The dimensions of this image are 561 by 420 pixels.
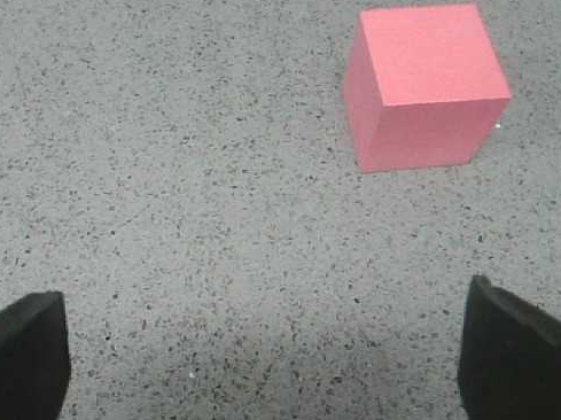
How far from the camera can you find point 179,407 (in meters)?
0.242

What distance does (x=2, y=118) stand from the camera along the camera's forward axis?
304 millimetres

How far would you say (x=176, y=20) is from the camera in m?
0.344

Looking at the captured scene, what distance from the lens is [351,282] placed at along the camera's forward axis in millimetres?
273

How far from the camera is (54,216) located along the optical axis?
0.280 metres

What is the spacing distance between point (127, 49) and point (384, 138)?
0.539 ft

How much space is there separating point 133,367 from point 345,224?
0.122 m

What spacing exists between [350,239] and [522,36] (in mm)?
181

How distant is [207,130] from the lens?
30.8cm

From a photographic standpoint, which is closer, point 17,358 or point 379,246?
point 17,358

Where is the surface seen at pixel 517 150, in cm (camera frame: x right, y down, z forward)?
(13.0, -3.2, 31.3)

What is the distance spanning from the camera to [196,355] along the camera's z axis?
25.2 centimetres

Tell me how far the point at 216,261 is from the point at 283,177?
0.193 feet

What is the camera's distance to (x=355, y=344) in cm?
25.9

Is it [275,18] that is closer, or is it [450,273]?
[450,273]

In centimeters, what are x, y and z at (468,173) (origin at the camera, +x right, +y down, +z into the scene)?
(10.0, -1.9, 30.5)

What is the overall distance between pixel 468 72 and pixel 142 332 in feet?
0.627

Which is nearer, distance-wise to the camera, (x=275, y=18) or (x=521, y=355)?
(x=521, y=355)

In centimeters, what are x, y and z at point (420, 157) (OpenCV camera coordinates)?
(7.2, -2.7, 29.4)

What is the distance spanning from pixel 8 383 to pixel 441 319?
21.8 centimetres

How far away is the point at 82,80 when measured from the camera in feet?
1.046

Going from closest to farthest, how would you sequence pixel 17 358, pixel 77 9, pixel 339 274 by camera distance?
pixel 17 358, pixel 339 274, pixel 77 9

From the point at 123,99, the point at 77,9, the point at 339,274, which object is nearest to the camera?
the point at 339,274
